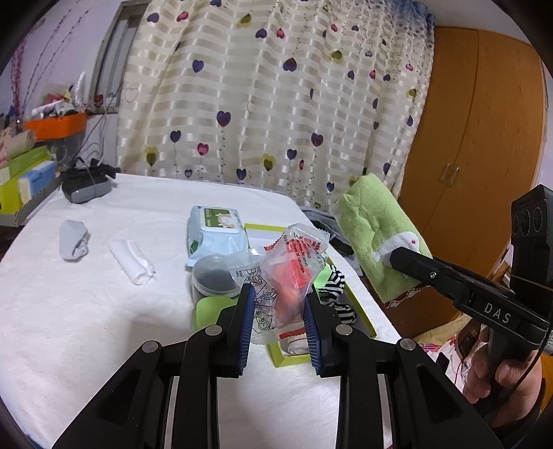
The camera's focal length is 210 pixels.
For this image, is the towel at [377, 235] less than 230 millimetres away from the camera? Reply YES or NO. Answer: YES
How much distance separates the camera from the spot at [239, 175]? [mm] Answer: 799 millimetres.
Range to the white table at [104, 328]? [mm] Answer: It's about 180 millimetres away.
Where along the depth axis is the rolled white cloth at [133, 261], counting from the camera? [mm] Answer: 266 millimetres from the camera.
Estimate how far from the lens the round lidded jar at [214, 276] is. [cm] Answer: Roughly 25.3 centimetres.
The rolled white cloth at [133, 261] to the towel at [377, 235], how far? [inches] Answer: approx 12.5 inches
